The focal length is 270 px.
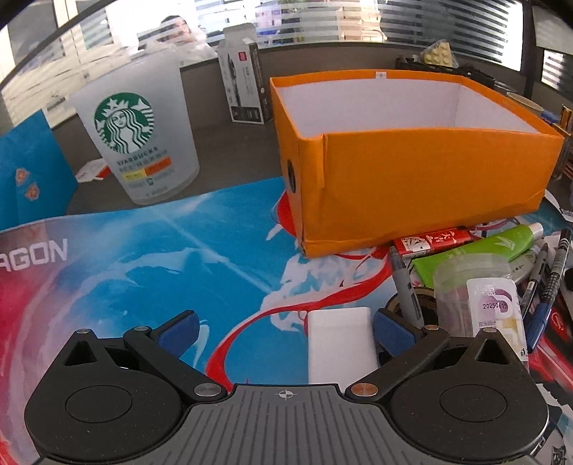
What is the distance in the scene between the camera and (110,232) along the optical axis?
27.3cm

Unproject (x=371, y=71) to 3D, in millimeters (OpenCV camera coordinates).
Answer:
(108, -227, 279)

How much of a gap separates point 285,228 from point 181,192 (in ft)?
0.519

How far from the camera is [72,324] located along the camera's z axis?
0.193m

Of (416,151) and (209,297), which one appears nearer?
(416,151)

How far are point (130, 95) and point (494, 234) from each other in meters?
0.389

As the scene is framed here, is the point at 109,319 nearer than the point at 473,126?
Yes

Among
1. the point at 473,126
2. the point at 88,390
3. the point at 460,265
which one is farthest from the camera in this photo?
the point at 473,126

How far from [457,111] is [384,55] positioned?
0.184 meters

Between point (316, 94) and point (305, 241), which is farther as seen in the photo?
point (316, 94)

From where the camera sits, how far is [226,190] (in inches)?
11.82

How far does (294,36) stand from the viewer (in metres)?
0.370

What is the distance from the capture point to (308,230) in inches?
7.57

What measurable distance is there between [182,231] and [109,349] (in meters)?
0.199

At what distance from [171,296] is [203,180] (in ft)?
0.581

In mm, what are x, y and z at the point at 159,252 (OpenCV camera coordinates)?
(-128, 5, 244)

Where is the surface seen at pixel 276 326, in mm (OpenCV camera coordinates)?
(-8, 55, 181)

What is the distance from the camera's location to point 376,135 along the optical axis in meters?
0.143

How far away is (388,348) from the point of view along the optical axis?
112 millimetres

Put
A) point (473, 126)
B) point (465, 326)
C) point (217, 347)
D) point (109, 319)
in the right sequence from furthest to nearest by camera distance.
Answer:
1. point (473, 126)
2. point (109, 319)
3. point (217, 347)
4. point (465, 326)

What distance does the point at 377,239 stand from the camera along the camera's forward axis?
0.667 feet

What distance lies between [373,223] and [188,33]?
472 millimetres

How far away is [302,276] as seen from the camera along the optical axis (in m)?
0.207
